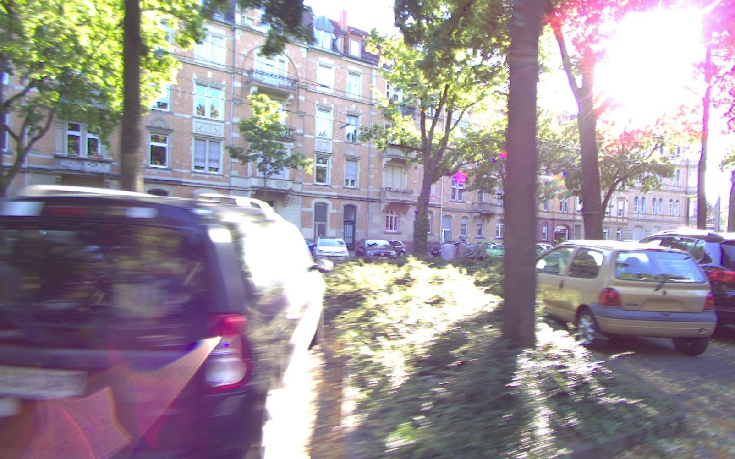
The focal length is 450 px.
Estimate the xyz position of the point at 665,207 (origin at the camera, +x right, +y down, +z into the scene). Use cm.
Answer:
(4421, -313, 6793)

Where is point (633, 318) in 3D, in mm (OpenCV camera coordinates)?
(3405, 1096, 5793)

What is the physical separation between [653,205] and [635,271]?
235 ft

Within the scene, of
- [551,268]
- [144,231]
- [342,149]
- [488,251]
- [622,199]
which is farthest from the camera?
[622,199]

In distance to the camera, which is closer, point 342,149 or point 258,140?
point 258,140

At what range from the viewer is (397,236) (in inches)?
1694

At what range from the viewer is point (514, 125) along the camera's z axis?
3.70 meters

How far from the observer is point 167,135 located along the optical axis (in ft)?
103

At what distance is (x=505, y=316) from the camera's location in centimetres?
372

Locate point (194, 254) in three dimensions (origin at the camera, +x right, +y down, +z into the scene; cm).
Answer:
(-80, 11, 207)

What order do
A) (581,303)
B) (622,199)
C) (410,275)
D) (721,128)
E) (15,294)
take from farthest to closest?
(622,199) → (721,128) → (410,275) → (581,303) → (15,294)

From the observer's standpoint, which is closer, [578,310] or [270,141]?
[578,310]

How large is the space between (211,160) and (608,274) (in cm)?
3158

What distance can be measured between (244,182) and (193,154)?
4.12 meters

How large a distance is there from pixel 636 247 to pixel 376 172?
35883mm

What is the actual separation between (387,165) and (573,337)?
36619 millimetres

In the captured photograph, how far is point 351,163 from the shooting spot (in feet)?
132

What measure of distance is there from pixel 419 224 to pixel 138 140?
65.5 ft

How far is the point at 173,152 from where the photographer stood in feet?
104

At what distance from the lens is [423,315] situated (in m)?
5.14

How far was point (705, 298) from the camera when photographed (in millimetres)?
6024

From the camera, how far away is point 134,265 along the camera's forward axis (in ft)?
7.51

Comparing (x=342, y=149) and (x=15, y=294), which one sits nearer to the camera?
(x=15, y=294)
